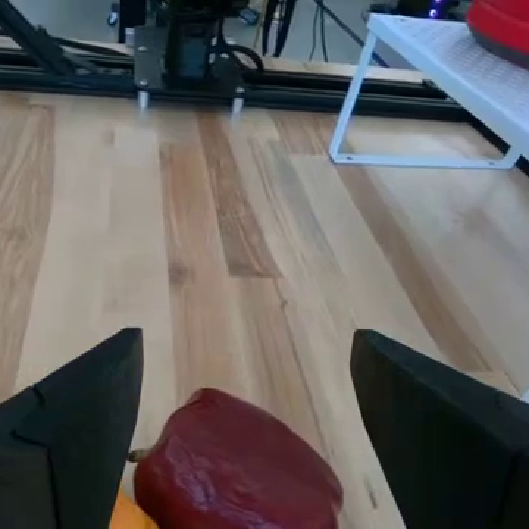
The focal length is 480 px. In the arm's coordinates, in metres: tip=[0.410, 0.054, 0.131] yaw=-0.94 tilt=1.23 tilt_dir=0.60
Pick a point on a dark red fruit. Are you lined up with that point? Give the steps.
Dark red fruit: at (235, 456)
Going straight down, the gripper lands at: (205, 520)
Gap right in the picture ~ 0.012 m
Gap up in the picture ~ 0.023 m
Picture right, in the arm's axes = (cos(yaw), sin(yaw)) = (cos(-0.94), sin(-0.94)) = (0.590, -0.808)
Picture up, in the arm's axes = (-sin(yaw), cos(yaw)) = (0.808, 0.590)
Move = gap right * picture right + gap up * picture up = 0.012 * (0.590, -0.808) + 0.023 * (0.808, 0.590) = (0.026, 0.004) m
New position = tip + move = (0.410, 0.054) + (0.026, 0.004) = (0.436, 0.058) m
Length of the move = sqrt(0.026**2 + 0.004**2) = 0.026 m
Lined up (within 0.02 m)? 0.026 >= 0.02, so no
